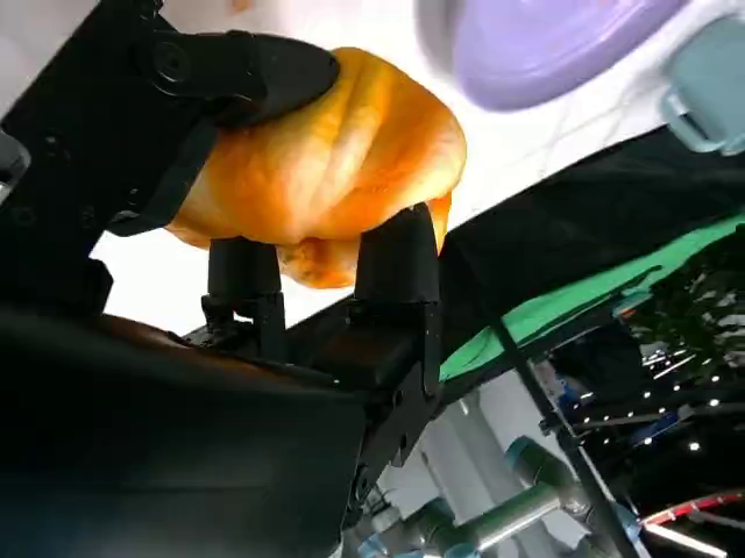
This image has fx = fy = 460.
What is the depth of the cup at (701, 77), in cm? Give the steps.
Actual size: about 10.1 cm
Edge pixels: (701, 29), (701, 151)
Apparent size = 151 - 29 = 122 px
Depth = focal length * actual size / apparent size = 460 * 10.1 / 122 = 38.1 cm
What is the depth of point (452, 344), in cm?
77.5
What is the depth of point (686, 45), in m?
0.390
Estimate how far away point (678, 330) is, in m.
3.513
